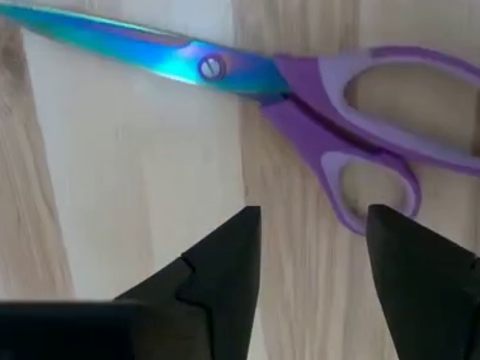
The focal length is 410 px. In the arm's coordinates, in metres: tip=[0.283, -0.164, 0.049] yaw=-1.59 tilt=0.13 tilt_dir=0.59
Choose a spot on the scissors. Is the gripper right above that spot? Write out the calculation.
Scissors: at (290, 93)
Spot straight below the gripper: (316, 172)
Error right in the image ~ -0.011 m
Error up in the image ~ 0.030 m
Image right, in the arm's axes = (cos(yaw), sin(yaw)) = (cos(-1.59), sin(-1.59)) = (-0.019, -1.000)
Image up, in the arm's axes = (-sin(yaw), cos(yaw)) = (1.000, -0.019)
Move = error right * image right + error up * image up = -0.011 * (-0.019, -1.000) + 0.030 * (1.000, -0.019) = (0.030, 0.010) m
New position = tip + move = (0.283, -0.164) + (0.030, 0.010) = (0.313, -0.154) m
Distance to move = sqrt(0.030**2 + 0.010**2) = 0.032 m
Lined up (within 0.02 m)? 0.032 >= 0.02, so no
